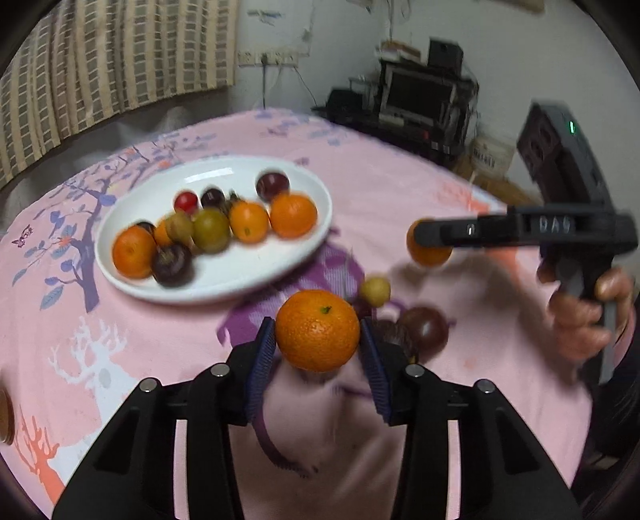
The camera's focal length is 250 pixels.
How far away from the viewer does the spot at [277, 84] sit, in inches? 39.7 in.
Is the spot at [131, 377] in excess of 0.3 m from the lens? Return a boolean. False
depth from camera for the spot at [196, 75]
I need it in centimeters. 63.6 cm.
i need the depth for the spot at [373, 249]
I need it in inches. 9.5 in.
